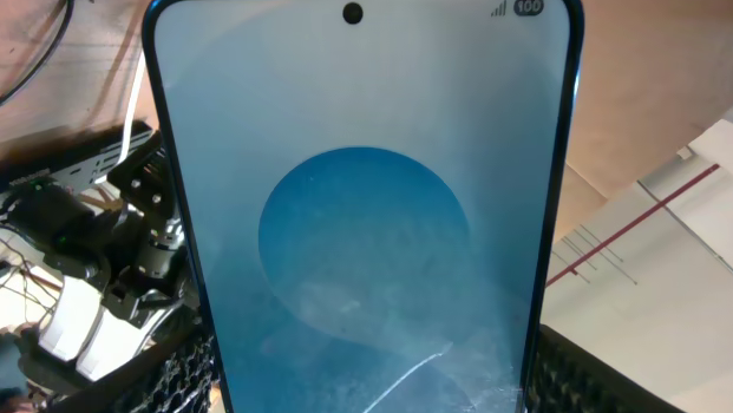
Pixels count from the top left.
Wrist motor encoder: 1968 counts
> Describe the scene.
A phone with its blue screen lit fills the middle of the view, held between dark textured gripper pads. Black and white robotic-looking hardware and cables are on the left, over a brownish surface. On the right are a plain tan surface and a pale area crossed by a dark red bar.
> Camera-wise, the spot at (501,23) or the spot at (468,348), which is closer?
spot at (501,23)
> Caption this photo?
A smartphone with a blue abstract wallpaper is held up by a gripper in front of a cluttered workspace.
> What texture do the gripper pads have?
A dark, bumpy, grid-like texture.
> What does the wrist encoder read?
1968 counts
